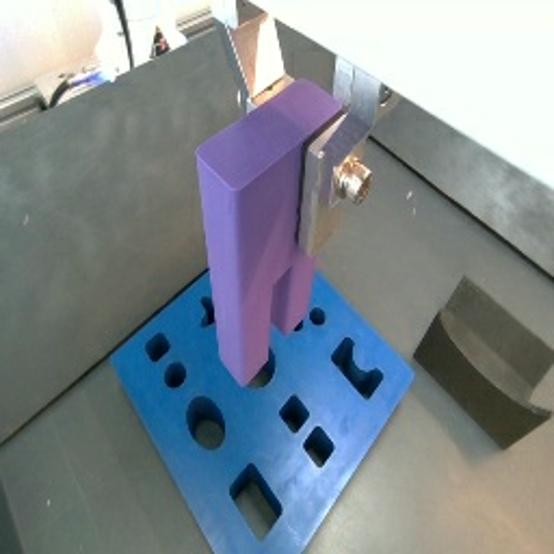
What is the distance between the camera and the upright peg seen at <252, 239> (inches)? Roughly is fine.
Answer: 5 inches
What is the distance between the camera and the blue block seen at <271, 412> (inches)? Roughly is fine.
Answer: 13 inches
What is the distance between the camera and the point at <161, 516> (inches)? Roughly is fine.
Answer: 13 inches
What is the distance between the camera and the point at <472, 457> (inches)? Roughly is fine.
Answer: 14 inches
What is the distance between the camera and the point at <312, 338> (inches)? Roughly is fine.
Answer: 15 inches
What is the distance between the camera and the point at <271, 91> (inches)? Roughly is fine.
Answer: 5 inches
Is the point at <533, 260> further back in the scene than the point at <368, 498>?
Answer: yes
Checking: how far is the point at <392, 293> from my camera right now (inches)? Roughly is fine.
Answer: 18 inches
